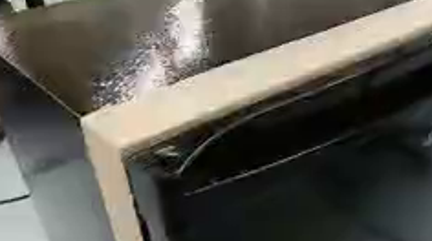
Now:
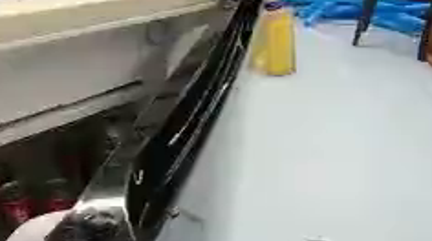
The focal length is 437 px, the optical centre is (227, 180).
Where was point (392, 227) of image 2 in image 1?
out of view
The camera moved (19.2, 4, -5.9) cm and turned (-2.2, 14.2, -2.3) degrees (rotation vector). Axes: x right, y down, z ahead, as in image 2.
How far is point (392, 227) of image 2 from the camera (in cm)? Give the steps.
Same point in image 1: out of view, so can't triangulate
Depth by eye ≈ 145.1 cm
